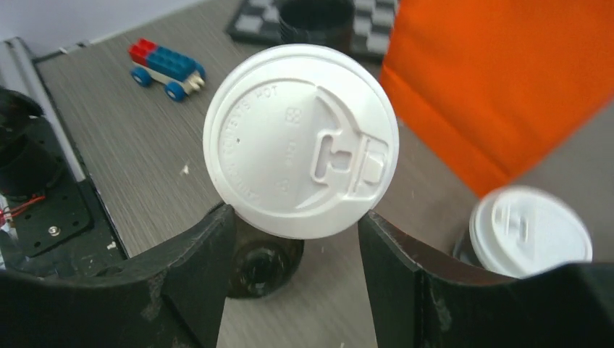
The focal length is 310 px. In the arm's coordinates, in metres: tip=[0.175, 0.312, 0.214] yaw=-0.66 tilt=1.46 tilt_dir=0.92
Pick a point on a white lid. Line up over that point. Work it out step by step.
White lid: at (301, 133)
Where the gripper would land: (296, 215)
Error right in the image ~ 0.003 m
Error up in the image ~ 0.016 m
Image right, in the arm's axes = (cos(yaw), sin(yaw)) = (cos(-0.66), sin(-0.66)) = (0.790, -0.613)
Image up, in the arm's axes = (-sin(yaw), cos(yaw)) = (0.613, 0.790)
Move = error right * image right + error up * image up = 0.003 * (0.790, -0.613) + 0.016 * (0.613, 0.790) = (0.012, 0.011) m
Goal = tip + move = (0.175, 0.312) + (0.012, 0.011) = (0.187, 0.323) m
Length of the move = sqrt(0.012**2 + 0.011**2) = 0.016 m
Lined up before moving (within 0.02 m)? 0.016 < 0.02, so yes
